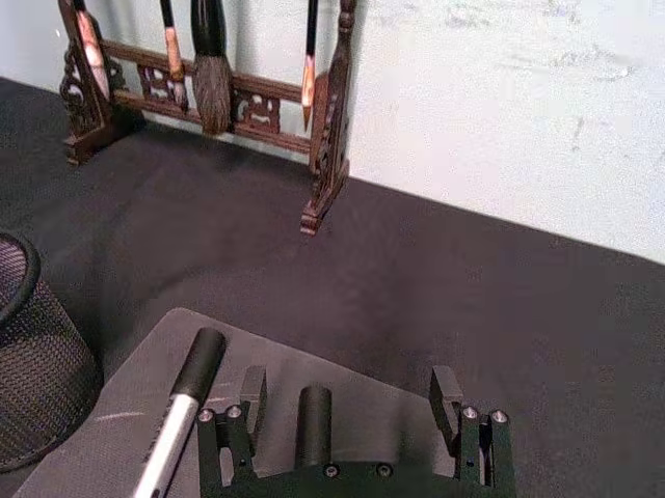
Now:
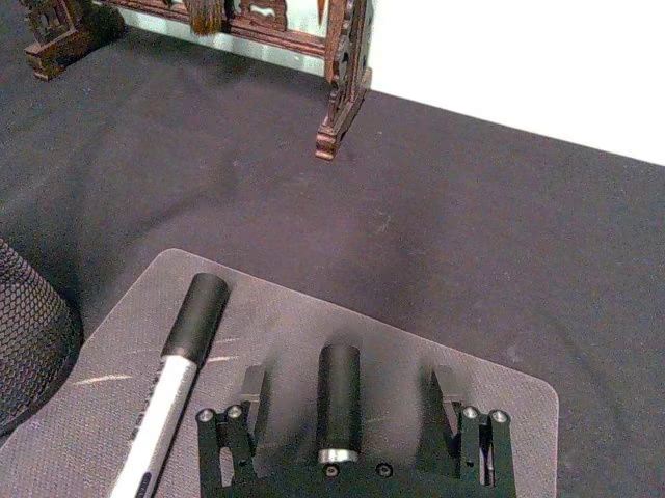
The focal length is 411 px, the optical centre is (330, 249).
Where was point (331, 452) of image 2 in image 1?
hidden
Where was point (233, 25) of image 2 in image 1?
[236, 127]
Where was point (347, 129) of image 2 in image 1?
[327, 209]
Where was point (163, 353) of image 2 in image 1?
[172, 391]
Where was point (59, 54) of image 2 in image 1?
[90, 144]
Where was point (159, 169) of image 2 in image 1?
[170, 241]
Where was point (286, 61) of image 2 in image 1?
[278, 153]
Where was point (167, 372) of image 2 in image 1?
[175, 407]
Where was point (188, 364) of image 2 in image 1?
[192, 402]
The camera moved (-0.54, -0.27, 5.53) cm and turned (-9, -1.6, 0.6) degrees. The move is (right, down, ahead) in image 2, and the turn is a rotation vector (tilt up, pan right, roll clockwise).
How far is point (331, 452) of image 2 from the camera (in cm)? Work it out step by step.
In image 1: hidden, so can't triangulate
Estimated depth ≈ 16.0 cm
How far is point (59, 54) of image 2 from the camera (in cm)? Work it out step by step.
In image 1: (90, 144)
Lens distortion: small
With the camera's turn undone = (90, 144) rotated by (9, 1.6, -0.6) degrees = (91, 77)
Parallax in x = 91 − 59 = 32 px
Pixels from centre = 91 − 330 = -239 px
Depth = (focal length × move right − pixels from centre × move ahead) ÷ parallax = (411 × (-0.54) − (-239) × 5.53) ÷ 32 = (-221.94 − (-1321.67)) ÷ 32 = 1099.73 ÷ 32 = 34.4 cm
